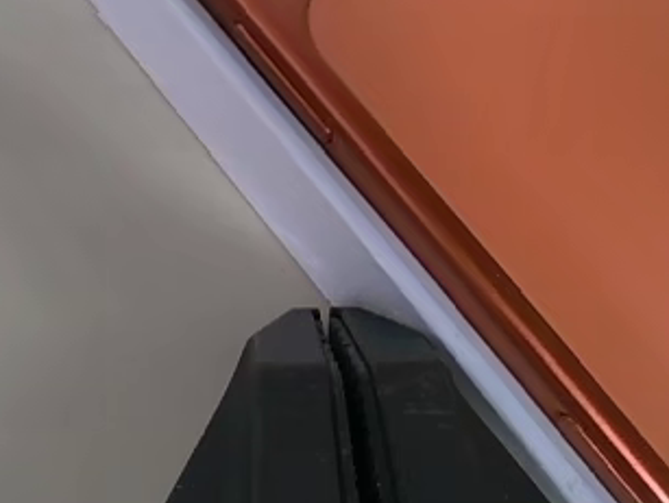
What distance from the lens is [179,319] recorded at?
102mm

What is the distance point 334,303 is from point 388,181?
2.2cm

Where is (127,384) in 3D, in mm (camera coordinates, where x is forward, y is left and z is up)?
(97, 24, -15)

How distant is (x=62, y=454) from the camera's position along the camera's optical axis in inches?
3.68

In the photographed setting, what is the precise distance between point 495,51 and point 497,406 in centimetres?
3.9

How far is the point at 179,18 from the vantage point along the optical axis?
96 mm

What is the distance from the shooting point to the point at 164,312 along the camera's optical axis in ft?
0.333

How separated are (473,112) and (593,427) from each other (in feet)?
0.114

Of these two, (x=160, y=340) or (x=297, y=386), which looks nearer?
(x=297, y=386)

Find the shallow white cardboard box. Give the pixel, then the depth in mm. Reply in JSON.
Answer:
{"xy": [205, 103], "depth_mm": 101}

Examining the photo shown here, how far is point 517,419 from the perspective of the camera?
87 millimetres

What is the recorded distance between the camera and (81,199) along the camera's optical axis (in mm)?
104

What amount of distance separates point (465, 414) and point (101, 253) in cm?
4.9

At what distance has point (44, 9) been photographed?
11.1 centimetres

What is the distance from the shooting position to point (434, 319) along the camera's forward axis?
89 mm

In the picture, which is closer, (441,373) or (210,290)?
(441,373)

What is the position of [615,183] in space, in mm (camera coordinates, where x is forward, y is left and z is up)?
(95, -30, 7)
